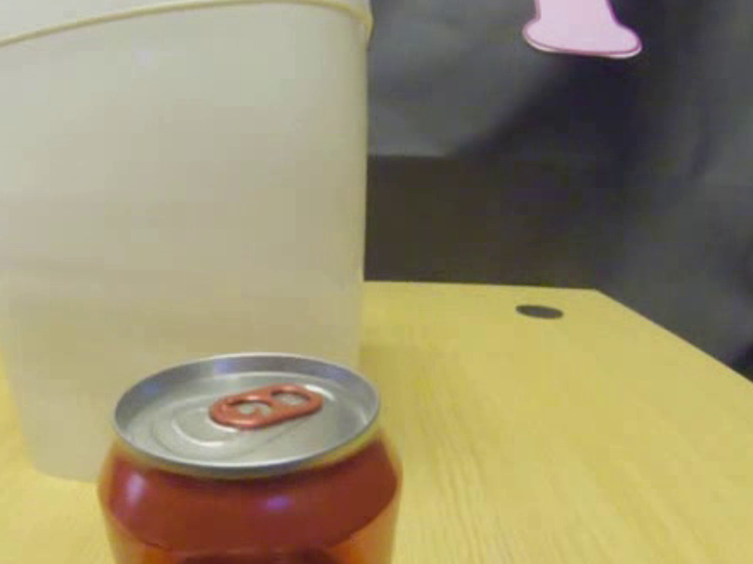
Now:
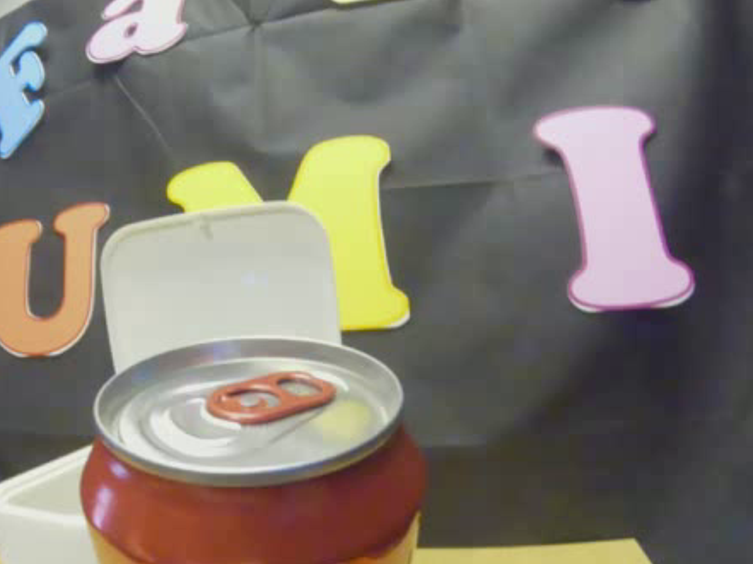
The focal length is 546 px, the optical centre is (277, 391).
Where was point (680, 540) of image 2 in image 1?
[644, 286]
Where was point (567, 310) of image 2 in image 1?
[522, 48]
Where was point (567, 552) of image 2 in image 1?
[536, 291]
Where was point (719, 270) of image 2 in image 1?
[664, 51]
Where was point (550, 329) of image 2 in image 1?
[506, 63]
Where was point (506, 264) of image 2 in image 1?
[462, 10]
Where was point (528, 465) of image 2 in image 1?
[486, 194]
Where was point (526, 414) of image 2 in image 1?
[484, 141]
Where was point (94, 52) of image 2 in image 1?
out of view
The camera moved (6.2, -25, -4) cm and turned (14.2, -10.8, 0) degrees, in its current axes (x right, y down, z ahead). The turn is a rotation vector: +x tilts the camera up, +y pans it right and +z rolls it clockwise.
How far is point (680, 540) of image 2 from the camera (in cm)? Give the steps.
Same point in image 1: (644, 286)
Lens distortion: too large to triangulate
Depth by eye ≈ 59.5 cm
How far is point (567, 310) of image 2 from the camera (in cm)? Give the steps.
Same point in image 1: (522, 48)
Lens distortion: too large to triangulate
Depth by eye ≈ 60.6 cm
